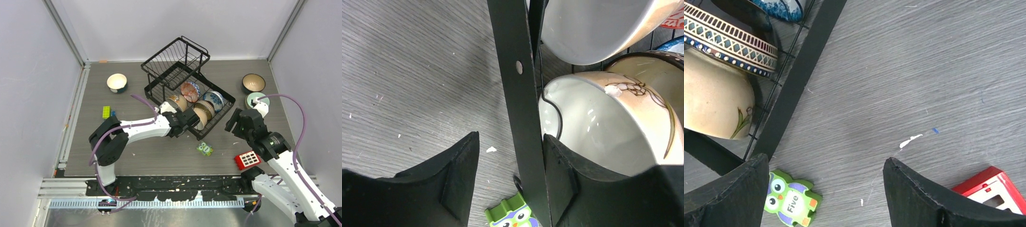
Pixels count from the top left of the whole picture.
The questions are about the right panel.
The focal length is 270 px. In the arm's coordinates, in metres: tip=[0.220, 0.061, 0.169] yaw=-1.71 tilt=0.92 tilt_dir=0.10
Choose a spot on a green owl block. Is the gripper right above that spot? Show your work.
Green owl block: pixel (790, 201)
Spot straight below the gripper: (868, 147)
Offset right in the picture: about -0.089 m
Offset up in the picture: about -0.064 m
Picture right, in the arm's axes = (cos(yaw), sin(yaw)) = (cos(-1.71), sin(-1.71)) = (-0.139, -0.990)
Picture up, in the arm's axes = (-sin(yaw), cos(yaw)) = (0.990, -0.139)
Move = offset right * picture right + offset up * picture up = -0.089 * (-0.139, -0.990) + (-0.064) * (0.990, -0.139) = (-0.051, 0.097) m
Target = tip + move = (0.220, 0.061) + (-0.051, 0.097) = (0.169, 0.158) m
Length of the move = sqrt((-0.051)^2 + 0.097^2) = 0.110 m
Lined up (within 0.02 m)? 0.110 >= 0.02, so no
